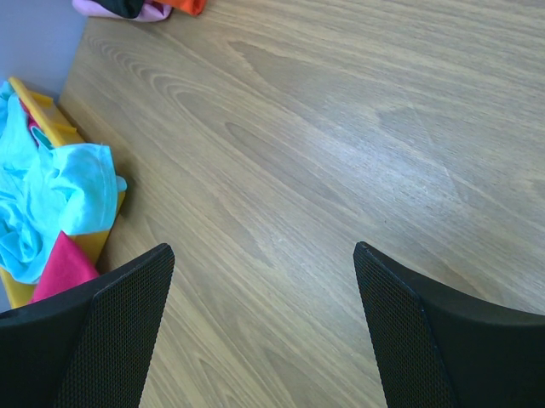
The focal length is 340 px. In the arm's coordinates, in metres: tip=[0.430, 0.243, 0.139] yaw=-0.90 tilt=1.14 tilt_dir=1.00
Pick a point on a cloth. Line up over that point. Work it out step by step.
Cloth: at (69, 268)
Going straight down, the gripper lands at: (359, 253)
Offset right in the picture ≈ -0.342 m
Offset up in the picture ≈ -0.012 m
Picture right, in the arm's axes = (cos(yaw), sin(yaw)) = (cos(-0.90), sin(-0.90)) = (0.622, -0.783)
Picture up, in the arm's axes = (-sin(yaw), cos(yaw)) = (0.783, 0.622)
Move = offset right × picture right + offset up × picture up = -0.342 × (0.622, -0.783) + (-0.012) × (0.783, 0.622) = (-0.222, 0.260) m
Goal = tip + move = (0.430, 0.243) + (-0.222, 0.260) = (0.208, 0.503) m
Length of the move = √((-0.222)² + 0.260²) = 0.342 m
Lined up before the move (within 0.02 m)? 0.342 ≥ 0.02, so no
